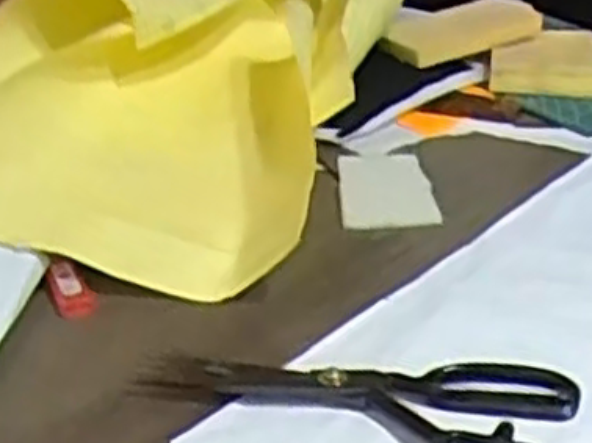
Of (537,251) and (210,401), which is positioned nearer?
(210,401)

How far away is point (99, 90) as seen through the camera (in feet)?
2.818

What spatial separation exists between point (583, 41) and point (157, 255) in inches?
20.64

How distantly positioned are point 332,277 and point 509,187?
202 millimetres

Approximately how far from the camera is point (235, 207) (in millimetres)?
846

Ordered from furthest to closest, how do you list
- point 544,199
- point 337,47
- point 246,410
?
point 337,47
point 544,199
point 246,410

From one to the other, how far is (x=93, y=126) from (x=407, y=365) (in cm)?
36.8

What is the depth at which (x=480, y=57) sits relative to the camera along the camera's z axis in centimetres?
103.1

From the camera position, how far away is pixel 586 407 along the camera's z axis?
569 millimetres

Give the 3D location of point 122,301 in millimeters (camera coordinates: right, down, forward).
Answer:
(-114, 53, 689)

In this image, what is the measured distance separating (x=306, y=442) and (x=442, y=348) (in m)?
0.104

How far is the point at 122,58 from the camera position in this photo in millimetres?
883

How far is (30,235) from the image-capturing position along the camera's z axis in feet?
2.274

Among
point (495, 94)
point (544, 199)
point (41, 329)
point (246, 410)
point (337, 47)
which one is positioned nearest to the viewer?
point (246, 410)

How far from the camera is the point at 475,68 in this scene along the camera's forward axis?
1024 mm

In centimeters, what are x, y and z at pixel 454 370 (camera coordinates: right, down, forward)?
(9.0, 8.4, 58.8)

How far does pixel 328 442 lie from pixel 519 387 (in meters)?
0.112

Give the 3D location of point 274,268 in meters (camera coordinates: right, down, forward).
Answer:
(-0.013, 0.030, 0.662)

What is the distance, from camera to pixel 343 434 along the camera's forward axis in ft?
1.853

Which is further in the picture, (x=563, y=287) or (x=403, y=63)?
(x=403, y=63)

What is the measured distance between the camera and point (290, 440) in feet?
1.837

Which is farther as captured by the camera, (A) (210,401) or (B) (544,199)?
(B) (544,199)

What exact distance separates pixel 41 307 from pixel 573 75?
55.8 cm
